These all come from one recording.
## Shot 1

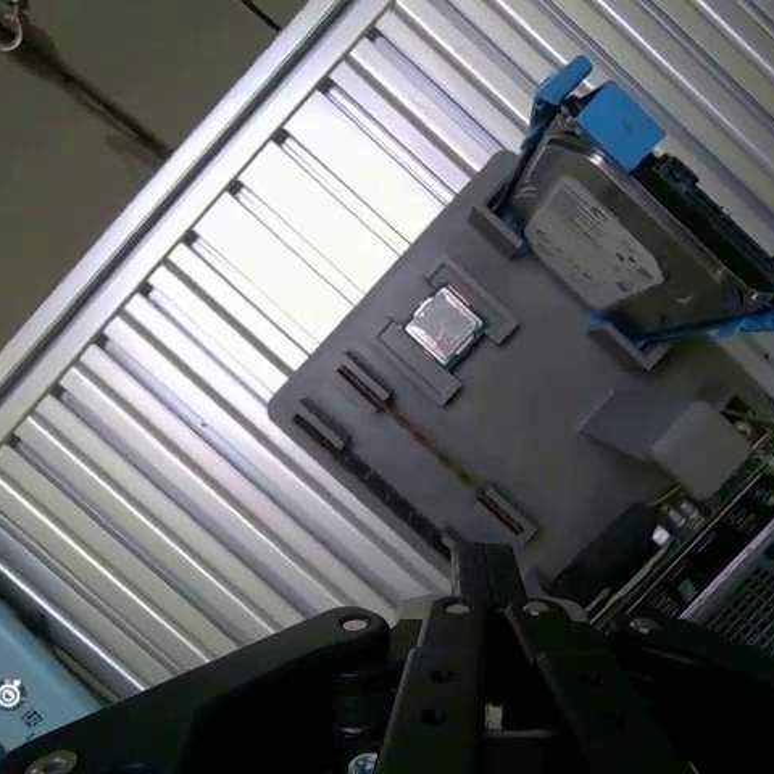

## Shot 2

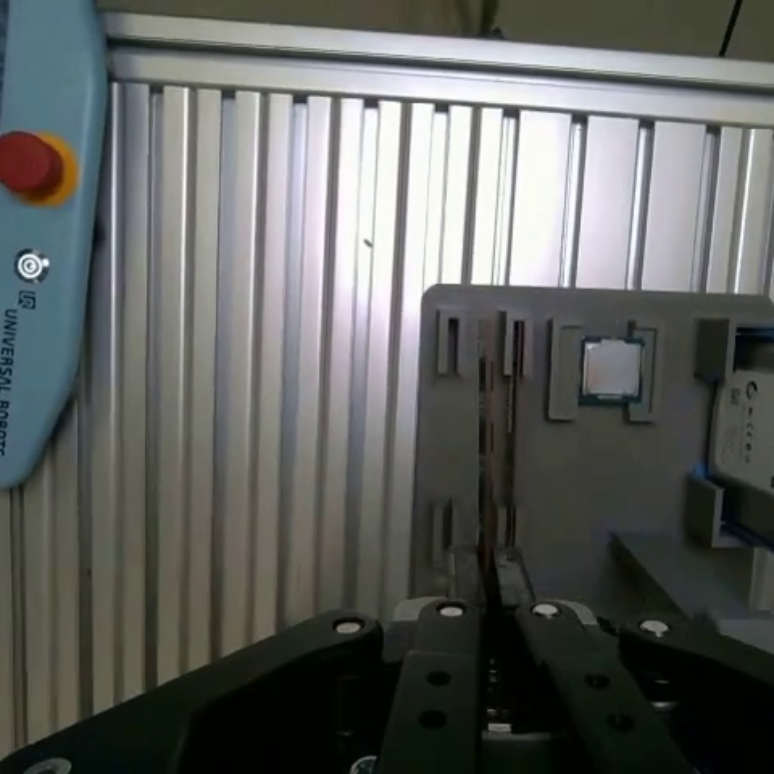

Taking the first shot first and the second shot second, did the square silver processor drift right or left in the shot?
right

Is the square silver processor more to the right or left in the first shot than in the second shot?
left

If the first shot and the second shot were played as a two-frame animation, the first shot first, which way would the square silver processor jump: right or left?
right

